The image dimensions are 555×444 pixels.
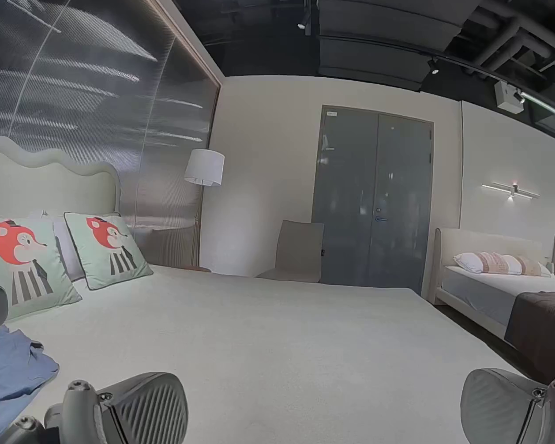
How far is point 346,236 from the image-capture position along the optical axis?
9.330 feet

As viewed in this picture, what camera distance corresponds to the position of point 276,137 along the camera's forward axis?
2.998 m

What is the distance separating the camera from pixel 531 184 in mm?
2314

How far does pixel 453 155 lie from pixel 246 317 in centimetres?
318.8

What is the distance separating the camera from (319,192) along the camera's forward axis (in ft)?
9.529

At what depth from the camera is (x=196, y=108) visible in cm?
271.5

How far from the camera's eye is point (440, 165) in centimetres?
264.3

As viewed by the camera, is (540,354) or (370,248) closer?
(540,354)

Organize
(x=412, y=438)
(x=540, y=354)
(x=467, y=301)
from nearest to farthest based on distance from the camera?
1. (x=412, y=438)
2. (x=540, y=354)
3. (x=467, y=301)

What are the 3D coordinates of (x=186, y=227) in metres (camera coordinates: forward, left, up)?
(2.773, 1.035, -0.044)

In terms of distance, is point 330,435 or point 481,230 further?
point 481,230

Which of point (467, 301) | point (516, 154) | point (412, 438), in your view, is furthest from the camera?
point (516, 154)

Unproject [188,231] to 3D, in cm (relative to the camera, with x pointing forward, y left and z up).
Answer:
(280.1, 102.5, -9.4)

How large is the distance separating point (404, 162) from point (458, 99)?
1.385 metres

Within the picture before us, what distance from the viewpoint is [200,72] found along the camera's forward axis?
2627 millimetres

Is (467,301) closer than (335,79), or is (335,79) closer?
(467,301)

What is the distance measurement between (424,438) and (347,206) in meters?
2.728

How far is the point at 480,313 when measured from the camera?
1511 millimetres

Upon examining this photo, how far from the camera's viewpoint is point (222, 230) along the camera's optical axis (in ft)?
10.027

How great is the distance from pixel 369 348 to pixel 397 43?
2.746 meters

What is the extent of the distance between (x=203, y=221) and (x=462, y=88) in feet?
13.093

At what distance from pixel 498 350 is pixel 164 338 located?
6.764 feet

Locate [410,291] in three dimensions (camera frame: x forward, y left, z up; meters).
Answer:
(1.172, -0.706, -0.370)
